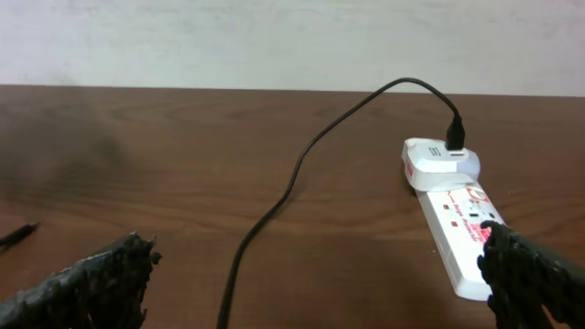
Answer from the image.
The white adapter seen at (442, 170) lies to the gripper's right.
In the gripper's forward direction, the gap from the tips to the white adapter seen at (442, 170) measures 8.6 in.
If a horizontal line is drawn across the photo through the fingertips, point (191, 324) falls below it.
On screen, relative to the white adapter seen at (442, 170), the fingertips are lower.
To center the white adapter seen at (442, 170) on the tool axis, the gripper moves 5.2 in to the right and 3.6 in down.
